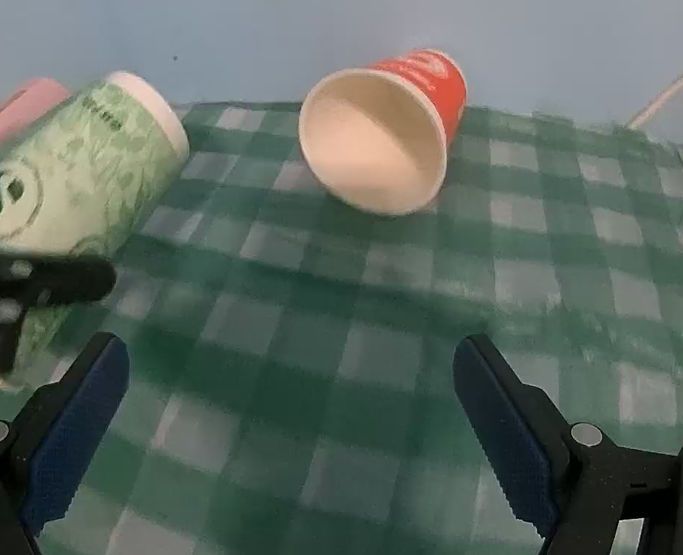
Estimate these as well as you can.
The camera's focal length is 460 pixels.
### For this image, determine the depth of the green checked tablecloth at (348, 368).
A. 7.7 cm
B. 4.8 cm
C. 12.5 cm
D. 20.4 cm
D. 20.4 cm

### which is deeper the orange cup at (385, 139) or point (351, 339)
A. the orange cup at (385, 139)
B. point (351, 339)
A. the orange cup at (385, 139)

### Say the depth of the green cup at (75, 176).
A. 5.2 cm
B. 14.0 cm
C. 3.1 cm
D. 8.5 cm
B. 14.0 cm

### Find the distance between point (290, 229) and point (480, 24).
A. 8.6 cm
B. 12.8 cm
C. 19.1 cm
C. 19.1 cm

